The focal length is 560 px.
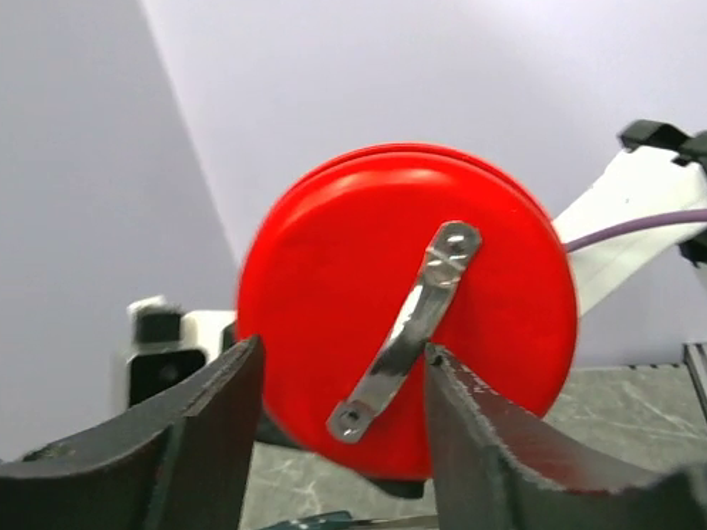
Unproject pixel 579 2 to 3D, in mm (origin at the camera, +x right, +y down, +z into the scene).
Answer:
(272, -316, 673)

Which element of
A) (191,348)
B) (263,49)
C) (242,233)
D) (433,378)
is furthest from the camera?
(242,233)

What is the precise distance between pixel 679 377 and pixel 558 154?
1.196 ft

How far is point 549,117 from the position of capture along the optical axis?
2.432 ft

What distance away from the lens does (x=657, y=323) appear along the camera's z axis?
2.720 feet

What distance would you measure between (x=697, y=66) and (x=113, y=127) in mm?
748

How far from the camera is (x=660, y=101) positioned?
0.697m

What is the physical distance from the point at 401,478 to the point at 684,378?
2.470ft

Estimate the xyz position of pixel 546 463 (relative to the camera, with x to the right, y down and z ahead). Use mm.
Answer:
(25, 26, 71)

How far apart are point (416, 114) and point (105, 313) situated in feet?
1.625

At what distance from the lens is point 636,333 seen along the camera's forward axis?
845 mm

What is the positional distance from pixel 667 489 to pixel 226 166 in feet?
3.020

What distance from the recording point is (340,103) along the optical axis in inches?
31.89

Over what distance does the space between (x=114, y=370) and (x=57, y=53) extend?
1.867 feet

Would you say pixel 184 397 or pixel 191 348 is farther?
pixel 191 348

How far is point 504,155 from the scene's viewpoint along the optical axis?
2.559 ft

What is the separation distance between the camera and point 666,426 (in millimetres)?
700

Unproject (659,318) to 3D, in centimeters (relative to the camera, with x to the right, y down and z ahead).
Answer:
(46.3, 8.2, 82.6)

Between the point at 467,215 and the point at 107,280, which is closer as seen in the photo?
the point at 467,215

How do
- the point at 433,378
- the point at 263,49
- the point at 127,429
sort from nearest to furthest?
the point at 127,429 < the point at 433,378 < the point at 263,49

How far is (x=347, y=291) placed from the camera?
6.45 inches

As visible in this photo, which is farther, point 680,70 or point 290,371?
point 680,70

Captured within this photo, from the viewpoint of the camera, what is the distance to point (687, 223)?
353 mm
